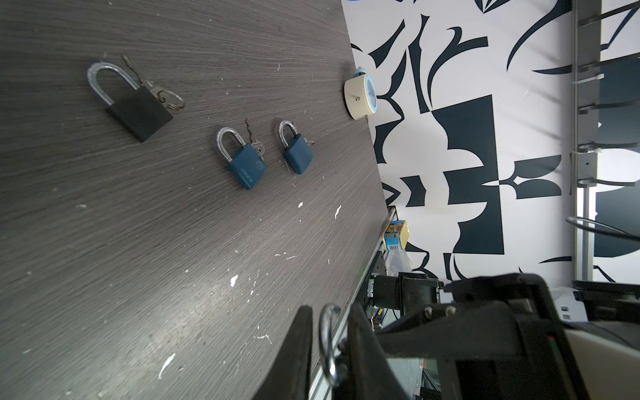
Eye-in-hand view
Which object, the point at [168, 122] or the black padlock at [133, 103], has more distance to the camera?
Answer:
The more distant is the point at [168, 122].
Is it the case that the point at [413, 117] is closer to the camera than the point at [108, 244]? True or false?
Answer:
false
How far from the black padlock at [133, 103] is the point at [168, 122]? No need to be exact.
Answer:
3cm or so.
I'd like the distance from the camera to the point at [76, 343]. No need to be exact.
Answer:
14cm, roughly.
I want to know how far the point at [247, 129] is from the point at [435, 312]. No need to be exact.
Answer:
Somewhere around 25cm.
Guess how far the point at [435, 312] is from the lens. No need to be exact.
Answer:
It's about 11cm away.
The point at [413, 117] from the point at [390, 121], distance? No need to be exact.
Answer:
Looks like 6cm.
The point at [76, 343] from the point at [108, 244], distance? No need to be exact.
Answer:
It comes to 6cm.
